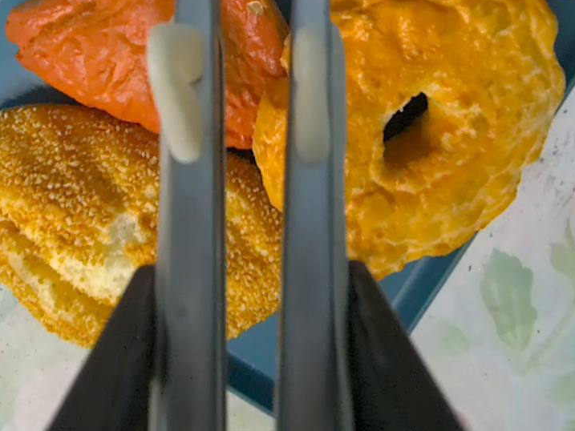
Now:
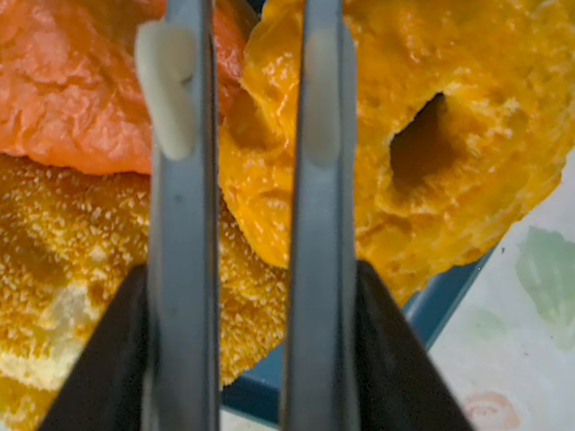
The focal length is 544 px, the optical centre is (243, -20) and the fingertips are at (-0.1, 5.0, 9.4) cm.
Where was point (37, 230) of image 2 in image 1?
[105, 166]
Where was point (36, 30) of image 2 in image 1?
[140, 4]
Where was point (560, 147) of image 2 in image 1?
[514, 158]
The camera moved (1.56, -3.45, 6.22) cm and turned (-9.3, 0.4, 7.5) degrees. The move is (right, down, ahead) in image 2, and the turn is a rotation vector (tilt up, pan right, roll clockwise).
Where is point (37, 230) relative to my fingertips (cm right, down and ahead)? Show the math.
In image 1: (105, 166)
Lens distortion: small
Corrected for the turn = (105, 166) rotated by (9.3, -0.4, -7.5) degrees = (126, 88)
Parallax in y = 88 − 230 = -142 px
Pixels from centre = 88 − (-20) = 108 px
Depth = (focal length × move down − pixels from centre × move ahead) ÷ parallax = (544 × (-3.45) − 108 × 6.22) ÷ (-142) = (-1876.8 − 671.76) ÷ (-142) = -2548.56 ÷ (-142) = 17.9 cm
Right of the camera ≈ -6.9 cm
Down from the camera ≈ 7.7 cm
From the fingertips = (right, down, depth) − fingertips = (-6.9, 7.7, 17.9) − (-0.1, 5.0, 9.4) = (-6.8, 2.7, 8.5) cm
Is that point where the fingertips would close? no
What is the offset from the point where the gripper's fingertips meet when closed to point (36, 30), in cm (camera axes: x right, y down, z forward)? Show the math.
In image 1: (140, 4)
Lens distortion: small
Corrected for the turn = (140, 4) rotated by (9.3, -0.4, -7.5) degrees = (134, -71)
Parallax in y = -71 − 30 = -101 px
Pixels from centre = -71 − (-20) = -51 px
Depth = (focal length × move down − pixels from centre × move ahead) ÷ parallax = (544 × (-3.45) − (-51) × 6.22) ÷ (-101) = (-1876.8 − (-317.22)) ÷ (-101) = -1559.58 ÷ (-101) = 15.4 cm
Right of the camera = (x − centre x) × depth ÷ focal length = (36 − 243) × 15.4 ÷ 544 = -5.9 cm
Down from the camera = (y − centre y) × depth ÷ focal length = (30 − (-20)) × 15.4 ÷ 544 = 1.4 cm
From the fingertips = (right, down, depth) − fingertips = (-5.9, 1.4, 15.4) − (-0.1, 5.0, 9.4) = (-5.8, -3.6, 6.0) cm
Is that point where the fingertips would close? no
